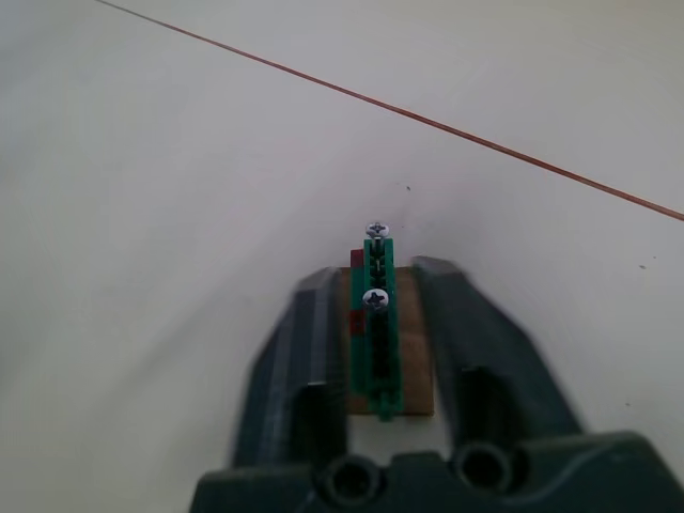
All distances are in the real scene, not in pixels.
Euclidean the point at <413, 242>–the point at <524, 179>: 2.2 inches
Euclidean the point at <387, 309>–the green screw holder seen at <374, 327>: 0.2 inches
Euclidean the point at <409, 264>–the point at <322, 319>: 2.4 inches
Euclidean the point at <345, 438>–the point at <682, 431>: 3.7 inches
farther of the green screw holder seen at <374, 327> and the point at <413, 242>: The point at <413, 242>
